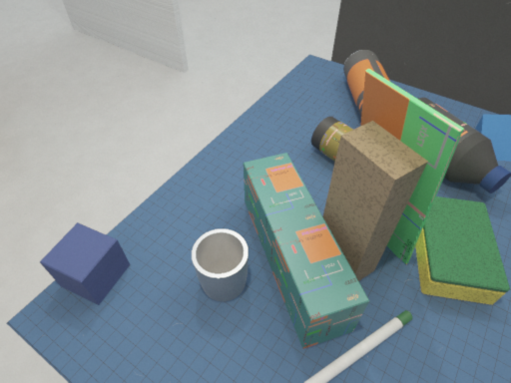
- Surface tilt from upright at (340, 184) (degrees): 0°
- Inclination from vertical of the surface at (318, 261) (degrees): 90°
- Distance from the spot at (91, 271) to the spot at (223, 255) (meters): 0.119 m
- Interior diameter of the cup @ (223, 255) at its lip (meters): 0.043 m
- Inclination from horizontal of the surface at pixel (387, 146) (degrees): 0°
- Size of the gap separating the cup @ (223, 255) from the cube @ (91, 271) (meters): 0.073 m
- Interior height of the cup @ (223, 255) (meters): 0.047 m
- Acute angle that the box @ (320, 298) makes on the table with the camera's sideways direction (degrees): 72°
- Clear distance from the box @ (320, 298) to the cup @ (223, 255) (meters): 0.024 m
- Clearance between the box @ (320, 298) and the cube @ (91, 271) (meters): 0.134 m
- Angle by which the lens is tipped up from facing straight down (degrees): 41°
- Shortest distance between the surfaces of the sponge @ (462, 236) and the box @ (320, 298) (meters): 0.080 m
